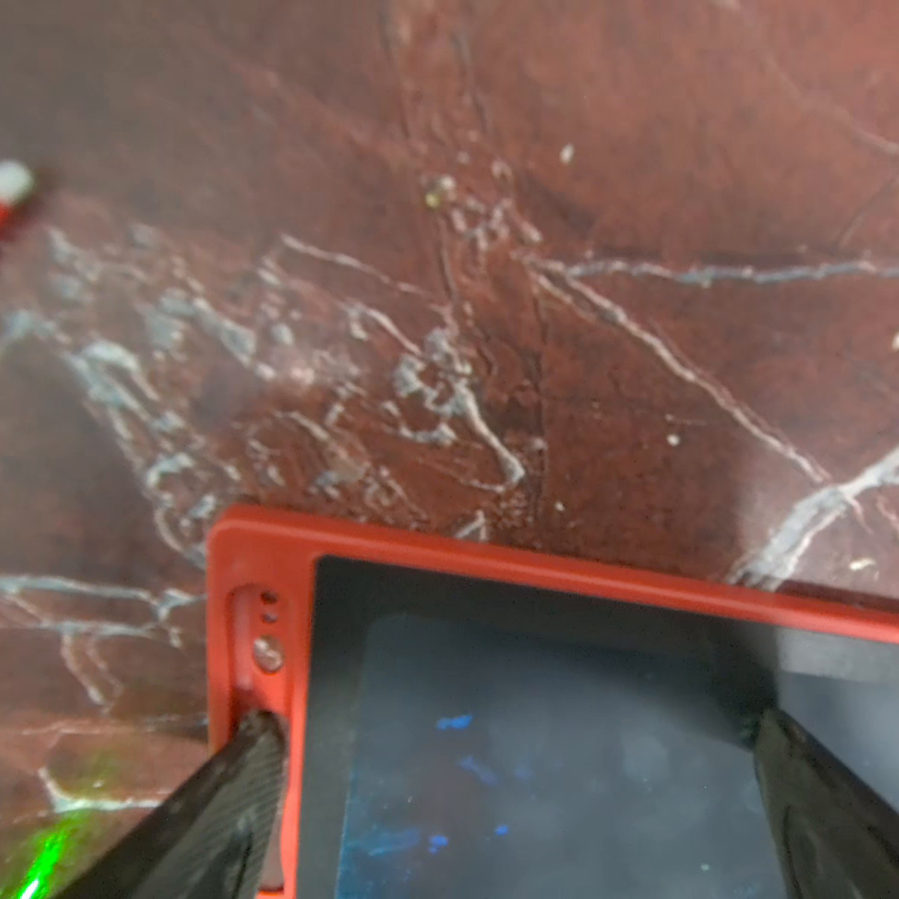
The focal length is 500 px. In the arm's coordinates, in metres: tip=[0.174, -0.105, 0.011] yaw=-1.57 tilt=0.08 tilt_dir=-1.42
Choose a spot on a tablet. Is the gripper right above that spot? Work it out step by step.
Tablet: pixel (537, 662)
Spot straight below the gripper: (516, 732)
Gap right in the image ≈ 0.003 m
Gap up in the image ≈ 0.019 m
Image right, in the arm's axes = (cos(yaw), sin(yaw)) = (cos(-1.57), sin(-1.57)) = (0.001, -1.000)
Image up, in the arm's axes = (-sin(yaw), cos(yaw)) = (1.000, 0.001)
Move = gap right × image right + gap up × image up = 0.003 × (0.001, -1.000) + 0.019 × (1.000, 0.001) = (0.019, -0.003) m
New position = tip + move = (0.174, -0.105) + (0.019, -0.003) = (0.193, -0.108) m
Distance to move = √(0.019² + (-0.003)²) = 0.019 m
Lined up (within 0.02 m)? 0.019 < 0.02, so yes
